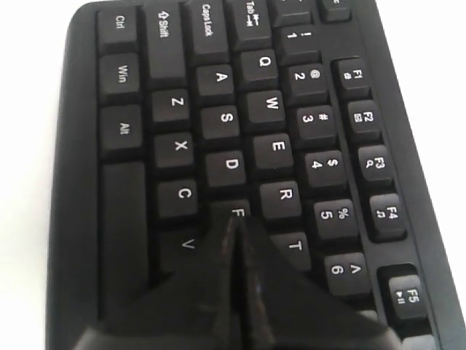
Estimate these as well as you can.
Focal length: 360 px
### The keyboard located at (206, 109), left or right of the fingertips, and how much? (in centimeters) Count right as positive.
-1.2

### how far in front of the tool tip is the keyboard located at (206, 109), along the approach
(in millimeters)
43

